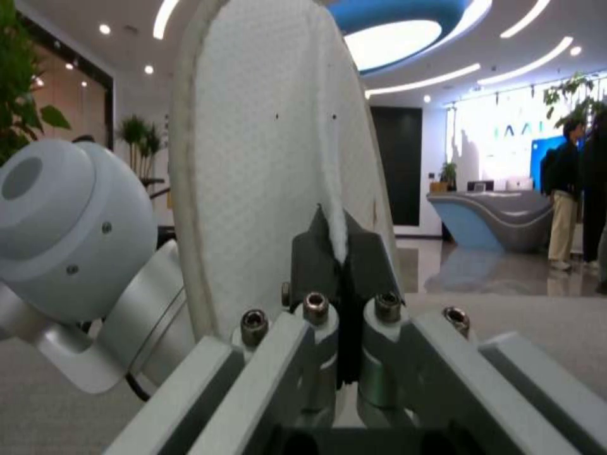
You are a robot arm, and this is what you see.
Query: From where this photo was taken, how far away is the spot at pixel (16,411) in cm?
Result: 102.3 cm
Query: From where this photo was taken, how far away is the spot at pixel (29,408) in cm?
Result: 103.2 cm
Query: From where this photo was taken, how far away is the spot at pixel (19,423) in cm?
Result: 97.6 cm
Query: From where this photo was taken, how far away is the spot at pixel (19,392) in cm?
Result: 111.3 cm
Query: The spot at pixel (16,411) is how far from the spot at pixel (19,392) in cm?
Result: 11.7 cm
